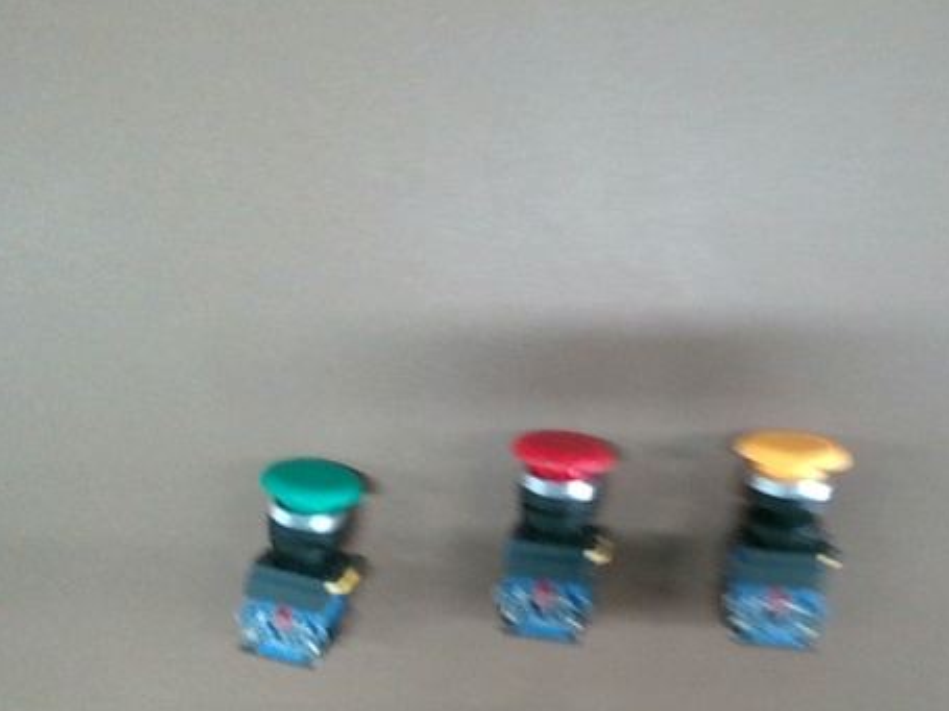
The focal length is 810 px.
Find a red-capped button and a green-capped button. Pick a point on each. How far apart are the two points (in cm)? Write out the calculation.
Red-capped button: pixel (557, 455), depth ≈ 30.0 cm
Green-capped button: pixel (311, 486), depth ≈ 30.8 cm
Difference in the image plane ≈ 9.5 cm
Depth difference = 30.8 − 30.0 = 0.8 cm
Straight-line distance = √(difference in the image plane² + depth difference²) = √(9.5² + 0.8²) = 9.5 cm
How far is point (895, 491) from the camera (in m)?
0.324
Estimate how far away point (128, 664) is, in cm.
36.1
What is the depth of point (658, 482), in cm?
32.8
